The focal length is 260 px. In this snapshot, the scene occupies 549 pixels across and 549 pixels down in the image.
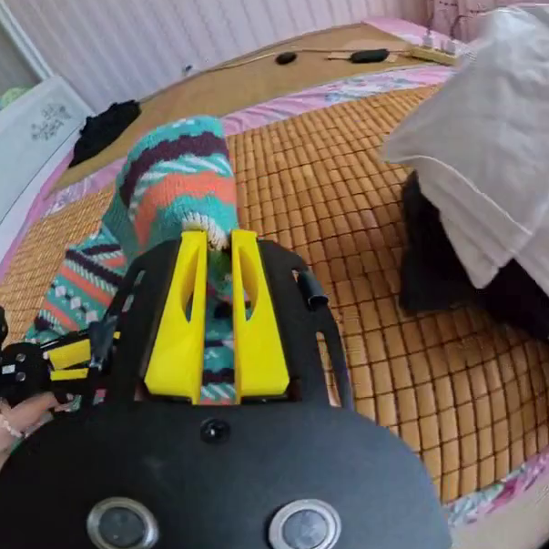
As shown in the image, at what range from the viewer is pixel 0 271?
744mm

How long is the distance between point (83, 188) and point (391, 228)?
3.905ft

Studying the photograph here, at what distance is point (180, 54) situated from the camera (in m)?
1.253

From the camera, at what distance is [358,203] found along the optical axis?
47.1 centimetres

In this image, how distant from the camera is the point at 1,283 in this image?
2.277ft

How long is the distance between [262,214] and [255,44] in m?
1.602

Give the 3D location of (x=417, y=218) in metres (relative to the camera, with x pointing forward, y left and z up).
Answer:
(0.375, -0.231, 0.079)

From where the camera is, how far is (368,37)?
954mm

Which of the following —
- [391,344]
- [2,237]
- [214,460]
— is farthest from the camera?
[2,237]

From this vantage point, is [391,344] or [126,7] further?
[126,7]

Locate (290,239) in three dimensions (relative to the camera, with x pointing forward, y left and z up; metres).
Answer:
(0.469, -0.031, 0.062)

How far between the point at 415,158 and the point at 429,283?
17.0 centimetres

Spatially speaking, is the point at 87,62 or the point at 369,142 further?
the point at 87,62

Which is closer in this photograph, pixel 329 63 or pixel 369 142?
pixel 369 142

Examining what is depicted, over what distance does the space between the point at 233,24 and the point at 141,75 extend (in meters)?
0.786

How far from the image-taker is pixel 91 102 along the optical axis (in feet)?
4.508

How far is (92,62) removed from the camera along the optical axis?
111.4 cm

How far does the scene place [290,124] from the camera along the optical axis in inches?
26.55

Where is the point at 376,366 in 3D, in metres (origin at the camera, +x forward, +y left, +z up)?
(0.330, -0.140, -0.124)

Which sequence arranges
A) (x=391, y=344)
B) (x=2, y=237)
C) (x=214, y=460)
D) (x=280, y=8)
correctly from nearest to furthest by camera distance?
1. (x=214, y=460)
2. (x=391, y=344)
3. (x=2, y=237)
4. (x=280, y=8)

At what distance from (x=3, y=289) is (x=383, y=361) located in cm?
129.9

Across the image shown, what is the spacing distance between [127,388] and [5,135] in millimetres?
1856

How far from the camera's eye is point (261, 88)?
0.879 meters
